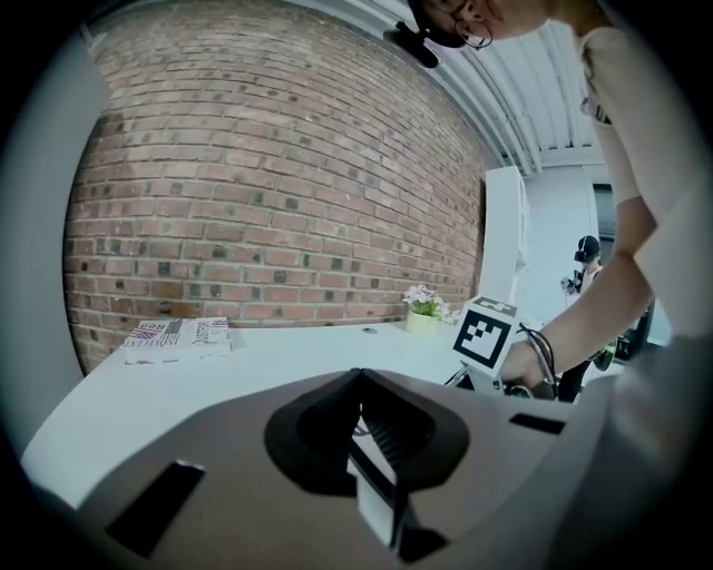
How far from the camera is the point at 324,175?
515 mm

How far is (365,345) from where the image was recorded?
0.486 m

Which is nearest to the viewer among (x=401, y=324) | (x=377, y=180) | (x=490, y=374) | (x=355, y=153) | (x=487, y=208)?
(x=490, y=374)

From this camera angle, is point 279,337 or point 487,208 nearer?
point 279,337

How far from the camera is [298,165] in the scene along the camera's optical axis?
0.465 metres

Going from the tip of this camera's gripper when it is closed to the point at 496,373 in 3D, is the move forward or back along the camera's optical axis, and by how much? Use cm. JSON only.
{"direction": "forward", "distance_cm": 2.1}

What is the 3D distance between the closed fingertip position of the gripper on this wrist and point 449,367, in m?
0.403

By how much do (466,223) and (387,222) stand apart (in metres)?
0.737

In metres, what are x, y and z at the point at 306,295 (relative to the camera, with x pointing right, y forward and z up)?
(-0.169, 0.559, -0.034)

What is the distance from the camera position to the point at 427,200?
78.0cm

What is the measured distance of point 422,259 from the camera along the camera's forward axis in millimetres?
822

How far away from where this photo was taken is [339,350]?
439mm

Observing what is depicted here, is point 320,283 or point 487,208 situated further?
point 487,208

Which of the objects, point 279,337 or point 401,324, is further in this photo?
point 401,324

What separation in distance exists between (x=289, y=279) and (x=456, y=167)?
123.0cm

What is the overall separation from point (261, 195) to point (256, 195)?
1.4cm

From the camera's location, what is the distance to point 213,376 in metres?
0.231

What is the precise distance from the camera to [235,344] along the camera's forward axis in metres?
0.360

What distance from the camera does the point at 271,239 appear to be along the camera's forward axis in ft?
1.554

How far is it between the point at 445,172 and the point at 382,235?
2.156 ft

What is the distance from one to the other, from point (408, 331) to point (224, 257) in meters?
0.688

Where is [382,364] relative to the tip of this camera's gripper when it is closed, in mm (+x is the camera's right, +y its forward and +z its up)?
(57, 279, -142)

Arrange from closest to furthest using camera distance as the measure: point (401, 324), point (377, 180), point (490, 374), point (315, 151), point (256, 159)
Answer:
point (490, 374), point (256, 159), point (315, 151), point (377, 180), point (401, 324)

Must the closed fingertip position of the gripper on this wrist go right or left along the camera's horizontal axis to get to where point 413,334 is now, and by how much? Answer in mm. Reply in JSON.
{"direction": "right", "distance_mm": 216}

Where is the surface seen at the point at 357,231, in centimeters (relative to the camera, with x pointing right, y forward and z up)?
(0.3, 61.4, 20.6)

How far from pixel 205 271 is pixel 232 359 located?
0.277 m

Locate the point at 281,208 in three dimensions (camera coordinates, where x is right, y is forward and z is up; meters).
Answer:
(-0.234, 0.471, 0.240)
